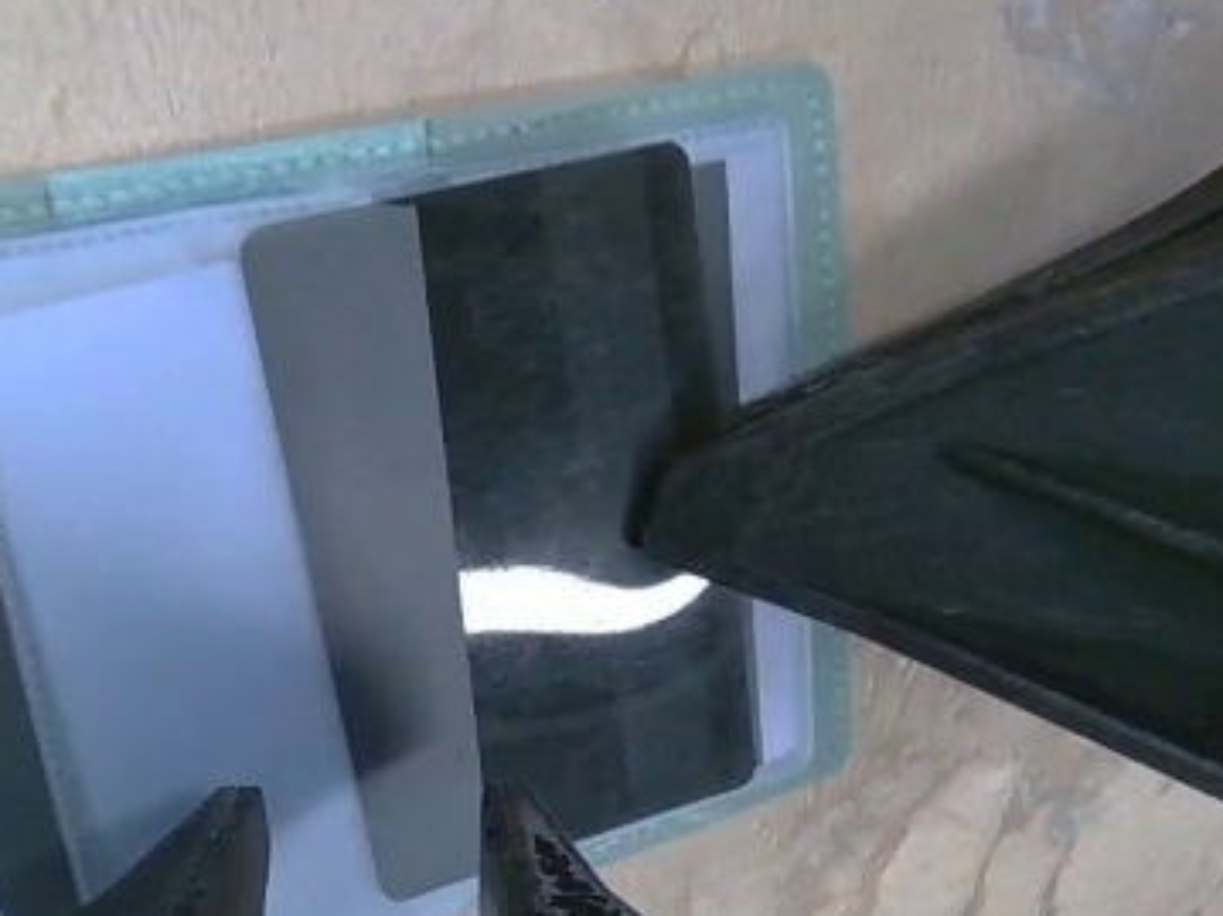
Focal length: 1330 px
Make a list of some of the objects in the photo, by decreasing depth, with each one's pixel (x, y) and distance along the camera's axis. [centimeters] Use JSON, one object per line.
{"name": "black card", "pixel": [577, 332], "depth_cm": 17.1}
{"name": "black card", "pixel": [338, 301], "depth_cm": 15.7}

